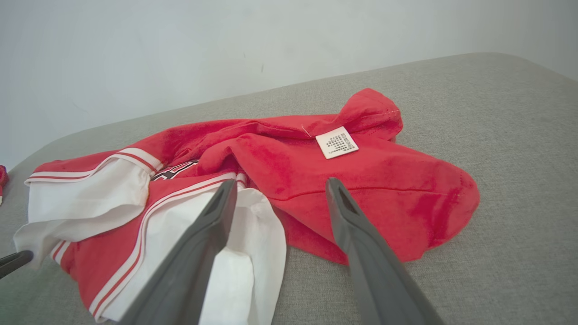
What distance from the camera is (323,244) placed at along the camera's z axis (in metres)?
0.159

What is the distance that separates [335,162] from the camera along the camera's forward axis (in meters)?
0.169

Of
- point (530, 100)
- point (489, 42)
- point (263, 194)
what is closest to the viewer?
point (263, 194)

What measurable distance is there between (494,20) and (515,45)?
0.286 ft

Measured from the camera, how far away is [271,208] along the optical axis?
0.161 metres

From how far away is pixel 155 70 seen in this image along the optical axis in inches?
22.44

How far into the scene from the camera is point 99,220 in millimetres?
189

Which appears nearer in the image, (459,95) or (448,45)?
(459,95)

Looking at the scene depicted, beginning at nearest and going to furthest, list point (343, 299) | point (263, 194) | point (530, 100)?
point (343, 299), point (263, 194), point (530, 100)

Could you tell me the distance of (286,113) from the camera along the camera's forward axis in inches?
12.13

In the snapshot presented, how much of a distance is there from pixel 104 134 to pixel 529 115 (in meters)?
0.635

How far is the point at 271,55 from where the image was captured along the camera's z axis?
53.5 cm

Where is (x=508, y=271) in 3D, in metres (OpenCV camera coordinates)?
(0.134, 0.057, 0.129)

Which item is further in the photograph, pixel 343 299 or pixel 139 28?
pixel 139 28

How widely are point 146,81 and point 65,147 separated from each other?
27.3 cm

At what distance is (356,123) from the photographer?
0.194 meters

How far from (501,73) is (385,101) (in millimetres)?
235

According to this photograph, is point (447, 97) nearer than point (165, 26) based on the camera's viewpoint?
Yes

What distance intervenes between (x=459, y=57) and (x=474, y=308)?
417 mm

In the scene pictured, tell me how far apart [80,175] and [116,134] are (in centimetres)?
20.6

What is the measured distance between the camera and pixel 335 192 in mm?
98

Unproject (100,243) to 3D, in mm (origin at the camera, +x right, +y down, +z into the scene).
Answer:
(-168, 58, 190)

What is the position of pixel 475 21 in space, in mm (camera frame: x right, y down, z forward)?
(402, -342, 454)
